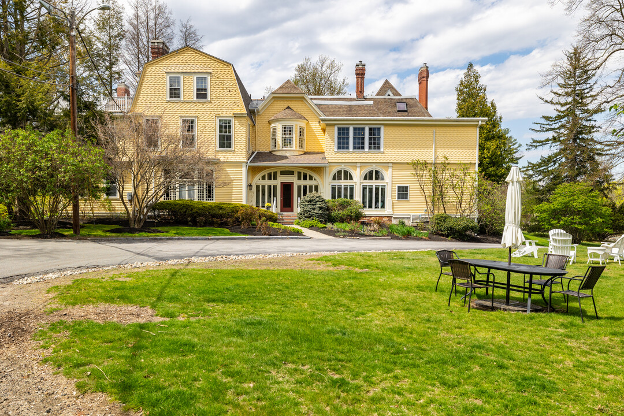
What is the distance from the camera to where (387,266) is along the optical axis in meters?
10.6

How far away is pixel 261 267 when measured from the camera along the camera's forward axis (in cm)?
1015

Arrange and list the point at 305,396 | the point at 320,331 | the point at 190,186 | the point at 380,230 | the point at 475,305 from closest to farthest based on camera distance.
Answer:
1. the point at 305,396
2. the point at 320,331
3. the point at 475,305
4. the point at 380,230
5. the point at 190,186

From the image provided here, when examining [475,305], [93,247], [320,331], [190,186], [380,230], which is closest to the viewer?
[320,331]

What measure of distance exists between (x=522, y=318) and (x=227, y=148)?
22.5 meters

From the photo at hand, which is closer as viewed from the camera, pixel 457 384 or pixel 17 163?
pixel 457 384

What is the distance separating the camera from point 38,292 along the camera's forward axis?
6.84 m

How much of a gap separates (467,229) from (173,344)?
63.3 feet

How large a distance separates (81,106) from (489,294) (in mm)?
24796

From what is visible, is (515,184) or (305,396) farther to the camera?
(515,184)

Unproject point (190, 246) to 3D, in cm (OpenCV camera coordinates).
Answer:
(-450, 142, 1401)

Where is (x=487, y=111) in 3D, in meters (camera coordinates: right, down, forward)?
(15.36, -8.48, 33.16)

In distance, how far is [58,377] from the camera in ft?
12.6

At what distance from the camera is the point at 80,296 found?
652 centimetres

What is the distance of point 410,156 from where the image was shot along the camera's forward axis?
2655cm

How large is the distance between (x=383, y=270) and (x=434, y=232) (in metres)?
12.9

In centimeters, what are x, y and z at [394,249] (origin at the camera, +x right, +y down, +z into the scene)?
(328, 166, 1498)

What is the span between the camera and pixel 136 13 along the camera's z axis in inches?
1337

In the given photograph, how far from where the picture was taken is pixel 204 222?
68.8 ft

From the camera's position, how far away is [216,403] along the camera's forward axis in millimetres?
3525

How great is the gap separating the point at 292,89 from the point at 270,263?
20052 millimetres

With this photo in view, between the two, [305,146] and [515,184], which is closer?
[515,184]

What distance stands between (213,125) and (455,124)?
16.7 metres
